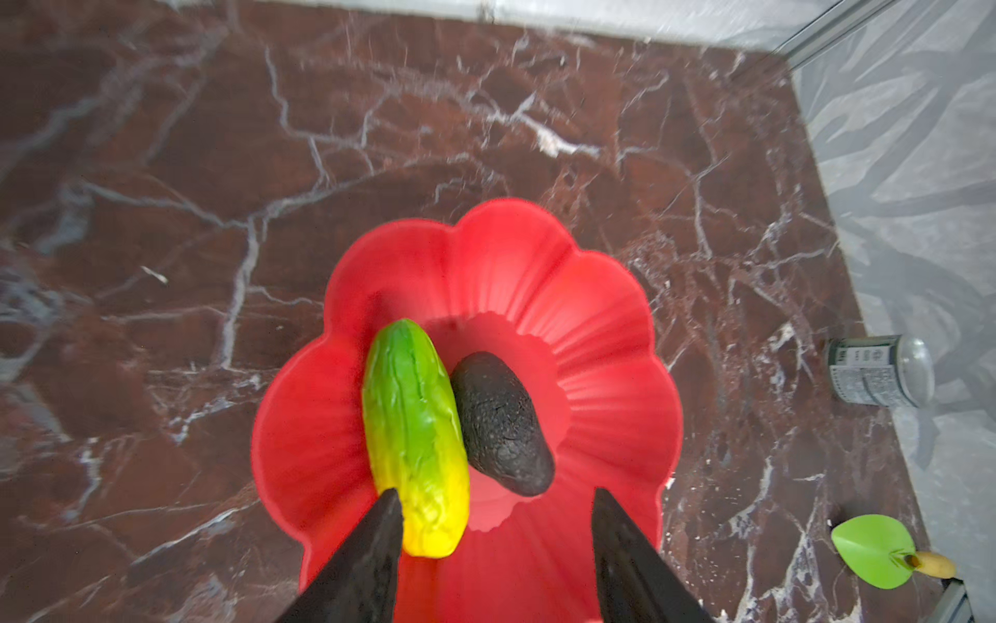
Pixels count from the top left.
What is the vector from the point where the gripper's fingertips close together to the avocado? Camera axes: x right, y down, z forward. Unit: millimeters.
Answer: [7, 22, 105]
